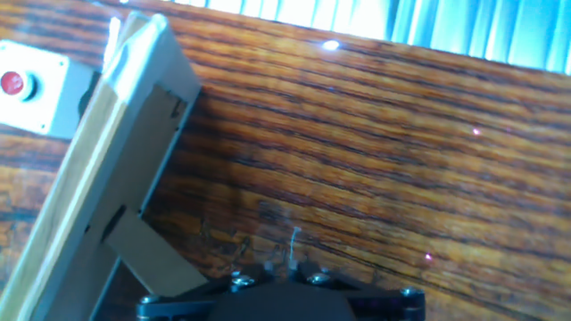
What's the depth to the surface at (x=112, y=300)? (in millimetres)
Approximately 433 mm

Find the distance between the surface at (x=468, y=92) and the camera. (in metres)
Approximately 0.412 m

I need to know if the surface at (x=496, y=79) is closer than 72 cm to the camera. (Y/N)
Y

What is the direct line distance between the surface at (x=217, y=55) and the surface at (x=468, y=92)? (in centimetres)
Approximately 26.5 cm

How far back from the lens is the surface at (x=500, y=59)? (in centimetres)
Approximately 41.1 cm

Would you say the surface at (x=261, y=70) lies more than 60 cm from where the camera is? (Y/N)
N

